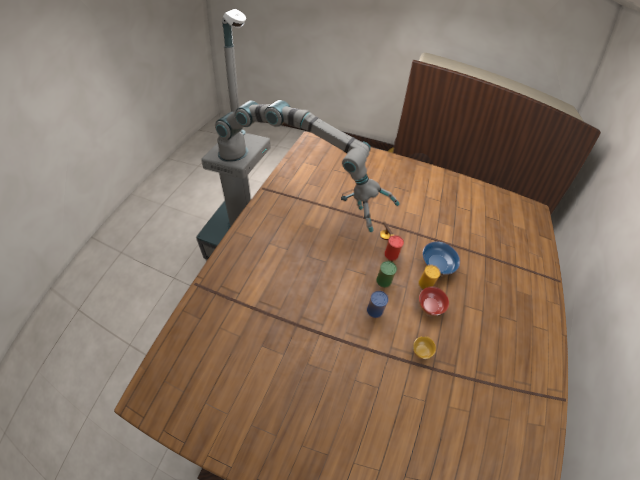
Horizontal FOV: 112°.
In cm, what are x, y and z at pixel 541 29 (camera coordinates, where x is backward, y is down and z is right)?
(-189.1, -176.2, 185.4)

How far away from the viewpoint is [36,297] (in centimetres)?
194.0

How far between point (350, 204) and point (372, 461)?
1174mm

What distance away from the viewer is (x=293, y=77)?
3151 millimetres

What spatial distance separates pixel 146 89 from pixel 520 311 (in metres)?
3.307

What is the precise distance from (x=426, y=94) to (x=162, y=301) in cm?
234.9

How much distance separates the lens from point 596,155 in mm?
1874

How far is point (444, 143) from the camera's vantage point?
7.346ft

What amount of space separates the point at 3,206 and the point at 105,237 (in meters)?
1.023

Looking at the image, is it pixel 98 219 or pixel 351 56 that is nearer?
pixel 98 219

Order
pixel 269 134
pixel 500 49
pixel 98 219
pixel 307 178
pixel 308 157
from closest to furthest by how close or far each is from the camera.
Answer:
1. pixel 307 178
2. pixel 308 157
3. pixel 500 49
4. pixel 98 219
5. pixel 269 134

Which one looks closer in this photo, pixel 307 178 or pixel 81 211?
pixel 307 178

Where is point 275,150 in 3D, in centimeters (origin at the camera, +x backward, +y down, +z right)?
(-329.9, -93.2, -46.3)

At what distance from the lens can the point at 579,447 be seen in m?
1.163

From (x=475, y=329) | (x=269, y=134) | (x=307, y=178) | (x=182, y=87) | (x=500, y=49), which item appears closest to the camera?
(x=475, y=329)

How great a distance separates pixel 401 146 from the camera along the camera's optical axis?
2401 mm

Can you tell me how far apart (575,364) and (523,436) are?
3.625 feet

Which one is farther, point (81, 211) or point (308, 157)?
point (81, 211)

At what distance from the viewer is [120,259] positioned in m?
2.320

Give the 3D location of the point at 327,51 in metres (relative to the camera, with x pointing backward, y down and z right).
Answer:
(-2.816, -1.830, 0.073)

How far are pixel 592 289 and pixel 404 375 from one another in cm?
162.2

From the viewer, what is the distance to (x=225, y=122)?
1.540m

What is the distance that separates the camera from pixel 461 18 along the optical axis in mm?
2139
